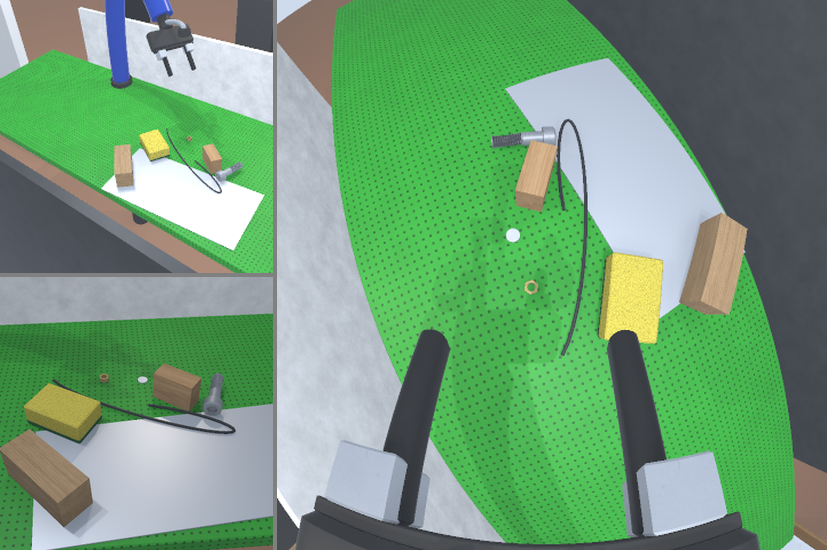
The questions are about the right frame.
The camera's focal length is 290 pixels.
Input: distance from the coin seen at (512, 235) to the sponge seen at (631, 296), in inches?
Output: 6.5
Input: Could you work out the distance between point (446, 431) and the nut seen at (534, 283), in inches?
Output: 9.2
Input: Compute the depth of the sponge seen at (631, 296) in camera coordinates. Answer in inches.
Output: 12.8
